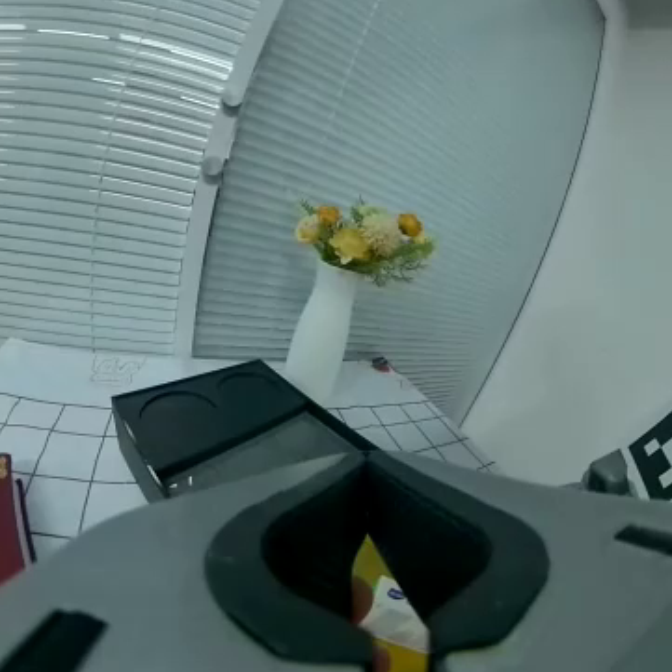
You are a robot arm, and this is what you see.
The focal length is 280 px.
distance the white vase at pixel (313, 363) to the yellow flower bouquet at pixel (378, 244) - 21 cm.
